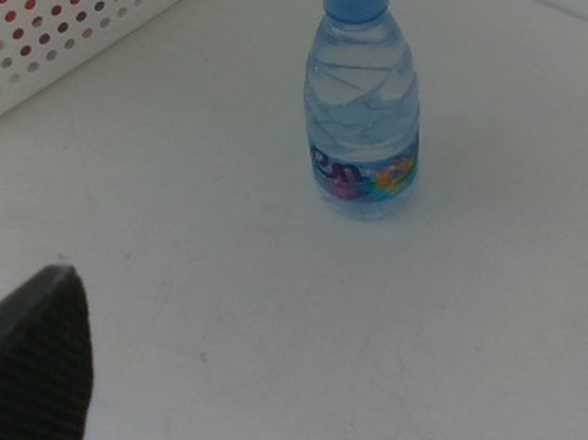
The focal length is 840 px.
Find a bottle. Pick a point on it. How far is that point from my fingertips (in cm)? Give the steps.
Where the fingertips would meet: pixel (345, 327), depth ≈ 11.9 cm
Bottle: pixel (362, 80), depth ≈ 42.0 cm
Ahead = object depth - fingertip depth = 42.0 - 11.9 = 30.1 cm
Right of the fingertips ≈ 2.5 cm
Down from the fingertips ≈ -4.3 cm
Total distance = √(ahead² + right² + down²) = √(30.1² + 2.5² + (-4.3)²) = 30.5 cm
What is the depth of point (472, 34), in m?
0.607
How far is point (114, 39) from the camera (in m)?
0.624
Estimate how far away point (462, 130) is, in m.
0.550
